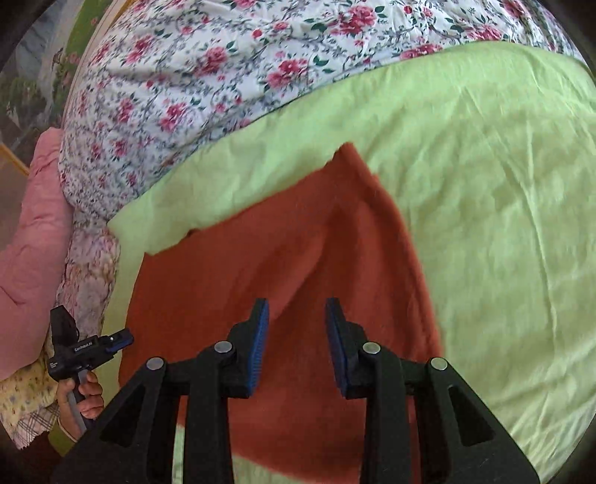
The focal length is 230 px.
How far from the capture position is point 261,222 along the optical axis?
241mm

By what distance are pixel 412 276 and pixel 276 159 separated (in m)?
0.210

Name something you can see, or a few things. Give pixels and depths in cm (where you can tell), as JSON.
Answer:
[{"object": "floral white-and-pink quilt", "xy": [223, 67], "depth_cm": 21.0}, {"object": "green sheet", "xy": [503, 223]}]

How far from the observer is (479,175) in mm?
138

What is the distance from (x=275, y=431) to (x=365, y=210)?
186 mm

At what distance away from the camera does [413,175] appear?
0.177m

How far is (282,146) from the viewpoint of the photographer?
0.260 m

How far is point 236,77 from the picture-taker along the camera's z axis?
8.84 inches

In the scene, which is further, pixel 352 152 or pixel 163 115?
pixel 163 115

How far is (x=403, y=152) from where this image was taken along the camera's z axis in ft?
0.618

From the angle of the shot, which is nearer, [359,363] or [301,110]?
[359,363]

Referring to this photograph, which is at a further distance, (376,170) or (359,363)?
(376,170)

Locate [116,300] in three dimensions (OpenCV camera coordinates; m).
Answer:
(-0.497, 0.149, 0.483)

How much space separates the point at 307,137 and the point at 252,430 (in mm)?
304

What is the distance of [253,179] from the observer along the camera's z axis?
11.40 inches

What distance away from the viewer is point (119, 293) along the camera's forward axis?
479 mm

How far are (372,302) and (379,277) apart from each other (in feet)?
0.056

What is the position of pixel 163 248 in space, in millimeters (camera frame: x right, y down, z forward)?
(-265, 3, 408)
